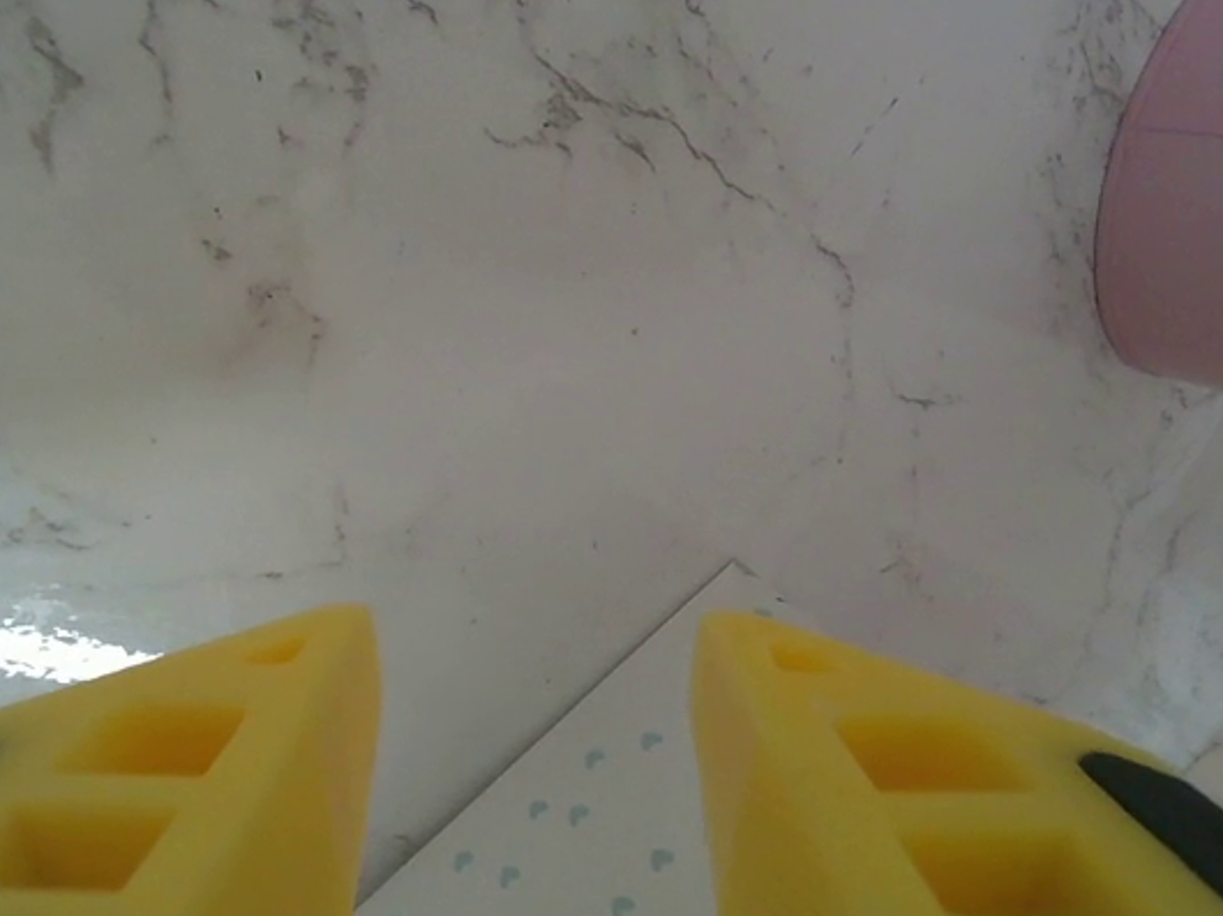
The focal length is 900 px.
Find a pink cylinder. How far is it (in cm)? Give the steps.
Position in the image: (1187, 188)
Endpoints: (1183, 3), (1183, 379)
Size in the image = 379 - 3 = 376 px
Actual size: about 8.2 cm
Distance = focal length * actual size / size in the image = 900 * 8.2 / 376 = 19.6 cm
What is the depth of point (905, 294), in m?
0.172
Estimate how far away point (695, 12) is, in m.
0.131
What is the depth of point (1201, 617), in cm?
29.2
